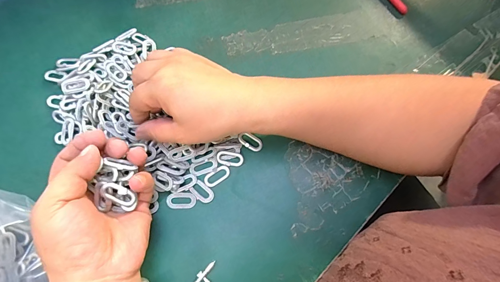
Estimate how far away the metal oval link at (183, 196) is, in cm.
26.9
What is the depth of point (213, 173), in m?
0.277
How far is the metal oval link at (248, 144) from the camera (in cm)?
28.9
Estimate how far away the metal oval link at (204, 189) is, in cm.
27.2
